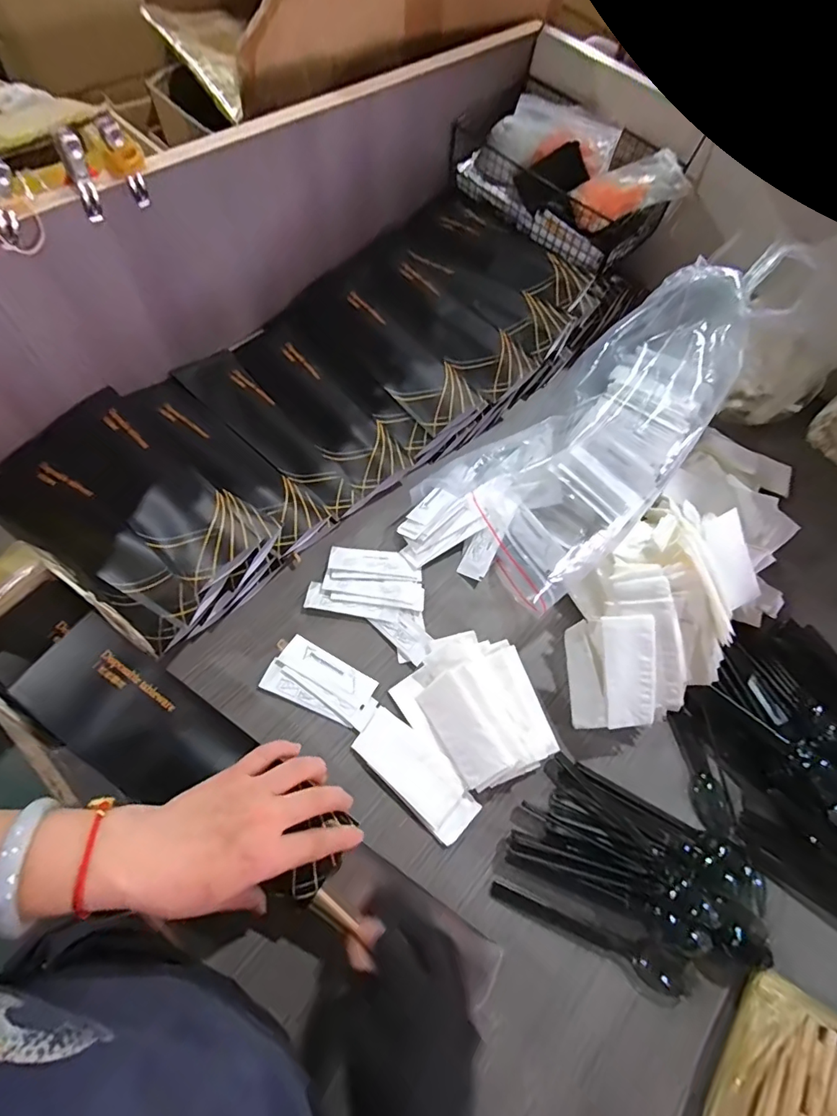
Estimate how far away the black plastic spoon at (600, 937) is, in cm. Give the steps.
Edge pixels: (495, 878), (688, 988)
True size across the line of sight ≈ 17.6 cm
Size in pixels = √((688 - 495)² + (988 - 878)²) = 222 px
Focal length ≈ 480 px
Distance from the camera = focal length × true size / size in pixels = 480 × 17.6 / 222 = 38.1 cm
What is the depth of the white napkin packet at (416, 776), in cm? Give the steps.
Edge pixels: (369, 720), (468, 825)
True size across the line of sight ≈ 12.8 cm
Size in pixels = √((468 - 369)² + (825 - 720)²) = 144 px
Distance from the camera = focal length × true size / size in pixels = 480 × 12.8 / 144 = 42.7 cm
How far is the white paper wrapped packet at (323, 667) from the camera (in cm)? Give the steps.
Edge pixels: (284, 646), (372, 698)
True size across the line of sight ≈ 9.5 cm
Size in pixels = √((372 - 284)² + (698 - 646)²) = 102 px
Distance from the camera = focal length × true size / size in pixels = 480 × 9.5 / 102 = 44.7 cm
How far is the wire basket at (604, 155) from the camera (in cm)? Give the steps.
Edge pixels: (493, 121), (655, 229)
True size across the line of sight ≈ 26.0 cm
Size in pixels = √((655 - 493)² + (229 - 121)²) = 195 px
Distance from the camera = focal length × true size / size in pixels = 480 × 26.0 / 195 = 64.0 cm
